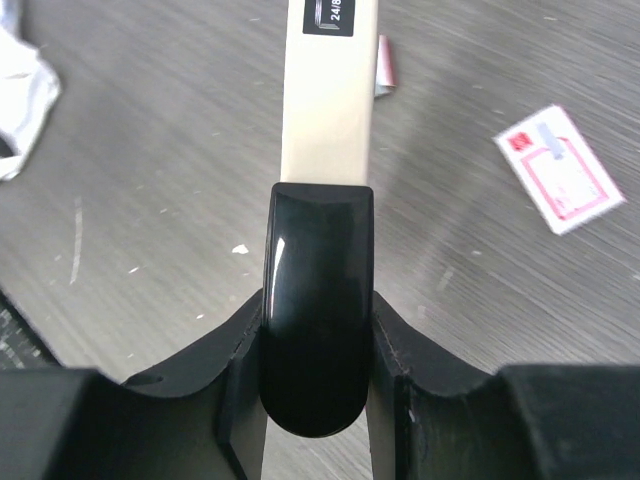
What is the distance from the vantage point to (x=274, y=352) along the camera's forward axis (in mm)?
108

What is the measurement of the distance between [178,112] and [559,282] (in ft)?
1.032

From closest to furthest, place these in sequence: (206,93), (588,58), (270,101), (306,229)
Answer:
(306,229), (588,58), (270,101), (206,93)

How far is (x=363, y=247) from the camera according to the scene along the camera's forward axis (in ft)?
0.349

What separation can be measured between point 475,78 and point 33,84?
1.311 ft

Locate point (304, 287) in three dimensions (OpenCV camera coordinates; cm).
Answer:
(-0.4, 1.2, 10.7)

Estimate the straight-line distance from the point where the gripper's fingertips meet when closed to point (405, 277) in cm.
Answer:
14.7

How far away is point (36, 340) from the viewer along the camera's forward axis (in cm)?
40.7

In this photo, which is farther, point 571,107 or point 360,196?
point 571,107

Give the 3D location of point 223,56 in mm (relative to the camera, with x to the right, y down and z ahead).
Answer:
(-79, -150, 355)

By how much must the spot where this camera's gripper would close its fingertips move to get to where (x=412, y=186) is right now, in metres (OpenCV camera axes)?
(0.063, -0.055, 0.139)

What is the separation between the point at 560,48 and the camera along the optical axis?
10.34 inches

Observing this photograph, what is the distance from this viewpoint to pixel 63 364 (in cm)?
39.1

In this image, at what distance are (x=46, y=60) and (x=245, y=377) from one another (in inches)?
18.80

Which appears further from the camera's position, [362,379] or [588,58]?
[588,58]

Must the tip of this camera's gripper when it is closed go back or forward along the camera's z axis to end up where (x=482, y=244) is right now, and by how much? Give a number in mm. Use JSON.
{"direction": "forward", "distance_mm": 120}

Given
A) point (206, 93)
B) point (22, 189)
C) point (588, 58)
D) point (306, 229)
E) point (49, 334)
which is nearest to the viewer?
point (306, 229)

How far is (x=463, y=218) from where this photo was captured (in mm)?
275

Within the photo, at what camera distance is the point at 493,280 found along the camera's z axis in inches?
10.41

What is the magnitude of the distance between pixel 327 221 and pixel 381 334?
30 mm

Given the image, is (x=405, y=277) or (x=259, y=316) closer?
(x=259, y=316)

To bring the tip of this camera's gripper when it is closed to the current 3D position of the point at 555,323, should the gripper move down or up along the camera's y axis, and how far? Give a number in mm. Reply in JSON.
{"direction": "down", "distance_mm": 29}

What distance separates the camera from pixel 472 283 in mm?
269

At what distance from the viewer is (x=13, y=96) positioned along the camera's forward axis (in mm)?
416

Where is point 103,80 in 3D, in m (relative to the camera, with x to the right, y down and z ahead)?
(-0.201, -0.148, 0.404)

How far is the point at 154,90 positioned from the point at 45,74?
126 mm

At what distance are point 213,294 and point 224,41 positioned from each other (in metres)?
0.207
